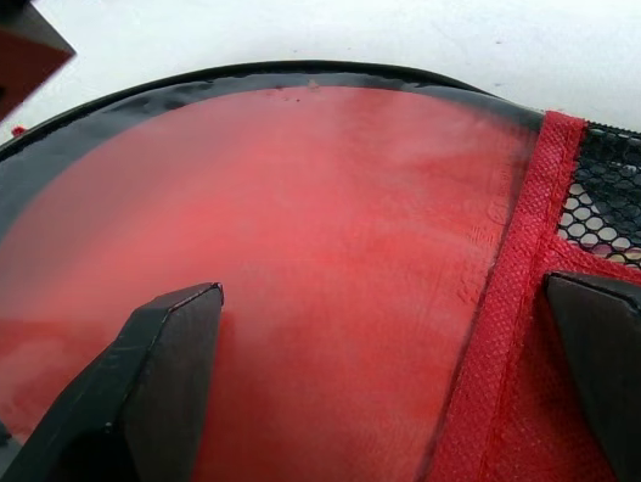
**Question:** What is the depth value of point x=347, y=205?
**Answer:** 130 millimetres

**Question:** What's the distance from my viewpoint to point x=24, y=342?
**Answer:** 108 millimetres

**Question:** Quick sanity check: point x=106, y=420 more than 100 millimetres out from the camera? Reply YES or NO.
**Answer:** NO

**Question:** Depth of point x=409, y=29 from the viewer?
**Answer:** 220 millimetres

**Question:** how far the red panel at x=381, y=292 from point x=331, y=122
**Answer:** 65 millimetres

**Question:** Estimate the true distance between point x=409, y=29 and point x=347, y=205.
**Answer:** 131 millimetres

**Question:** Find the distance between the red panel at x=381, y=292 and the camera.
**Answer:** 111 millimetres

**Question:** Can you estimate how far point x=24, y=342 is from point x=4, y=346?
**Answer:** 4 millimetres

